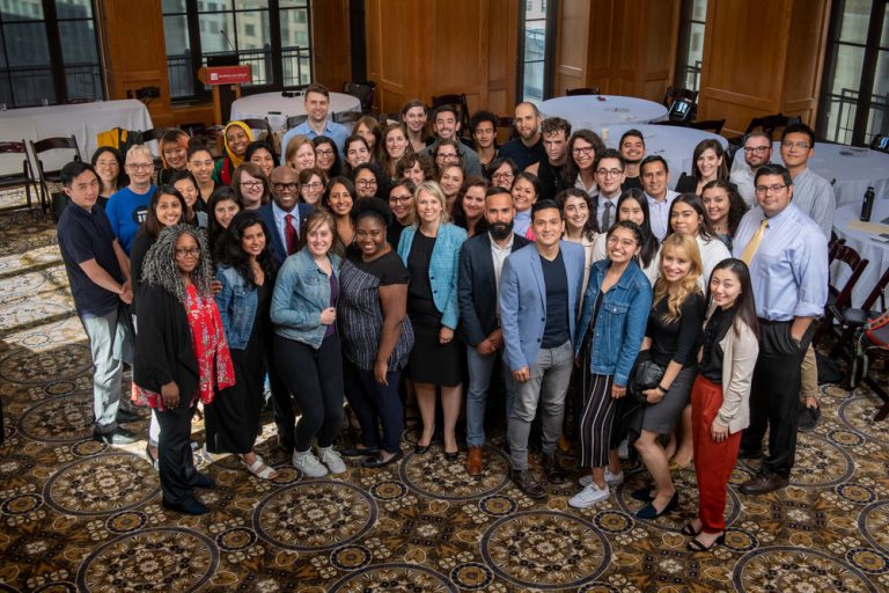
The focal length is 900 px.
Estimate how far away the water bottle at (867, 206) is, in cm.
725.8
